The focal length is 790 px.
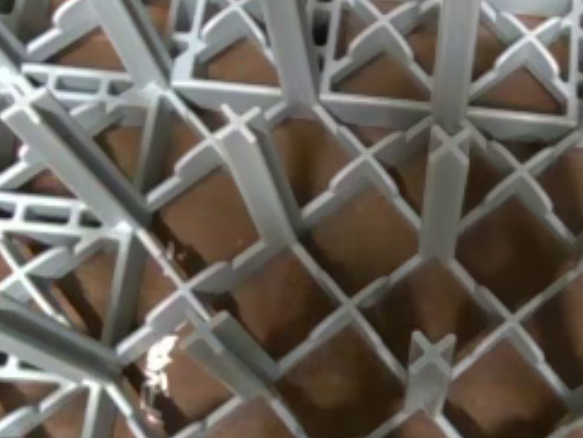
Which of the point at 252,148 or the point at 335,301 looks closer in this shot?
the point at 252,148

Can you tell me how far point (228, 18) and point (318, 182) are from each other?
2.73 inches

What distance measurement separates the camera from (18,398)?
0.905ft

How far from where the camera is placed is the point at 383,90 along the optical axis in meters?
0.295

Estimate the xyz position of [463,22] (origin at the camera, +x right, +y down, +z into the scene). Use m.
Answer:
(0.049, -0.056, 0.226)

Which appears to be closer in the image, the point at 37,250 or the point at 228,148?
the point at 228,148

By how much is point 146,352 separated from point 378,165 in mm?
101

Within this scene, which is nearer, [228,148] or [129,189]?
[228,148]

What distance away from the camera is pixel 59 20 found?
31.5cm

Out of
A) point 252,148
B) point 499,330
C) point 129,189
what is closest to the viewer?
point 252,148

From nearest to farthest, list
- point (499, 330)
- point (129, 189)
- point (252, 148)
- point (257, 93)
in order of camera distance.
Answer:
1. point (252, 148)
2. point (499, 330)
3. point (129, 189)
4. point (257, 93)

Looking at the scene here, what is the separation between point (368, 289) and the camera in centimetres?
26.0

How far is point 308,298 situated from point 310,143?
0.189ft

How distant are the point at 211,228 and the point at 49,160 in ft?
0.225

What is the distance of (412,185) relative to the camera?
280mm

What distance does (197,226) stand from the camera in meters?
0.289

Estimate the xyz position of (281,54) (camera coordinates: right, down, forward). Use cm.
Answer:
(-0.2, -5.1, 26.0)

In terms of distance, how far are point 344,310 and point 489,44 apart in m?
0.115

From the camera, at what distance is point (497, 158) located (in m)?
0.270

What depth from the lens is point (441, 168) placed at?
208 mm

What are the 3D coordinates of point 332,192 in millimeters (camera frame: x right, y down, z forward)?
(15, -9, 273)

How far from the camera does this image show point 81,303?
28.3 cm
